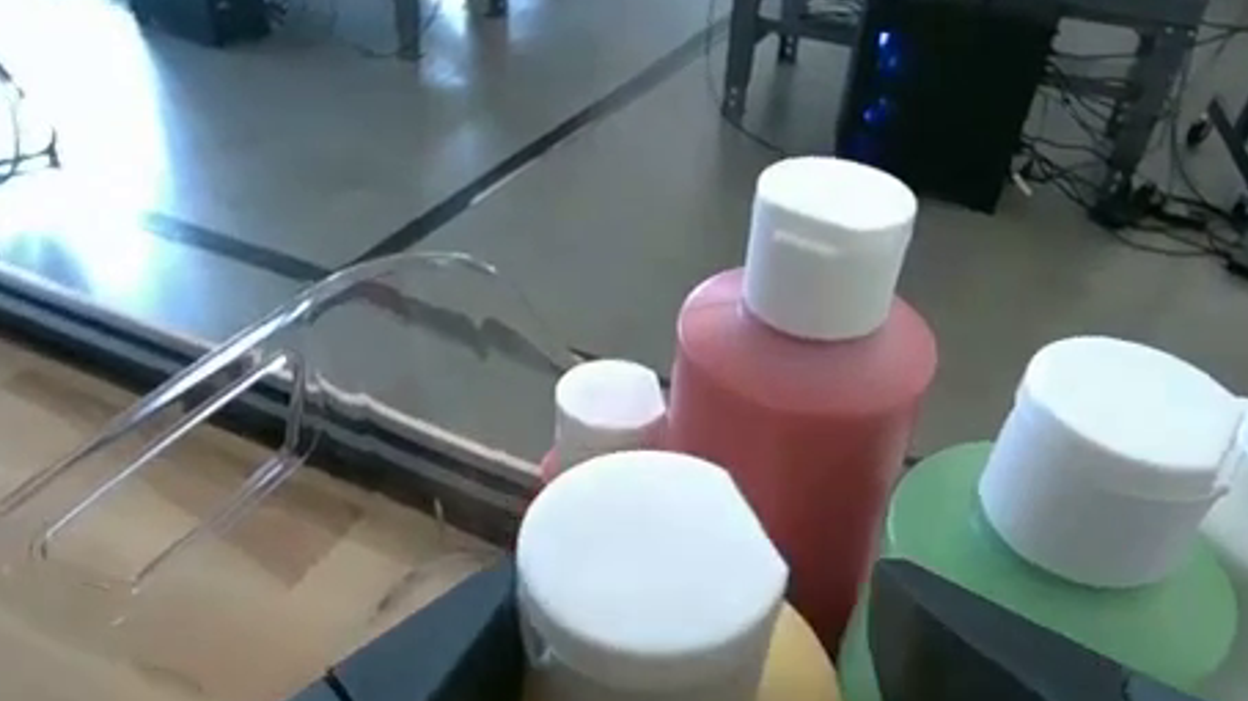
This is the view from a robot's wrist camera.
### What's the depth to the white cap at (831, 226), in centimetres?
14.2 cm.

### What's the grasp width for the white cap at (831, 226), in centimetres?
2.6 cm.

